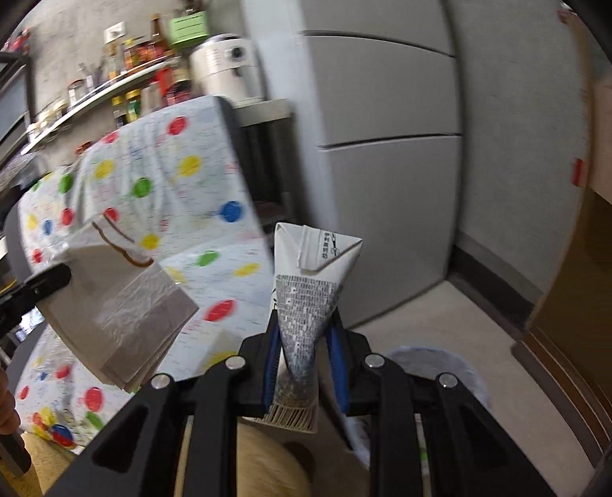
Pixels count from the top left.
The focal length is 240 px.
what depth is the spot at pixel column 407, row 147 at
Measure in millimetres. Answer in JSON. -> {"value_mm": 558}
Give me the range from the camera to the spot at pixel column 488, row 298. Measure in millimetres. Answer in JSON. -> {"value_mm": 761}
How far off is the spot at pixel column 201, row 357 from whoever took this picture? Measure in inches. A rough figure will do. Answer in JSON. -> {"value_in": 10}
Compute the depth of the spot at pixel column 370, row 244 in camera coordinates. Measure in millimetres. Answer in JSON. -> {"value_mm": 661}
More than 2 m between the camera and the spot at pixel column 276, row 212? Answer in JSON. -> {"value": false}
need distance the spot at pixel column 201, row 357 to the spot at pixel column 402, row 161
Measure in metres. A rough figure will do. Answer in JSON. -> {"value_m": 0.61}
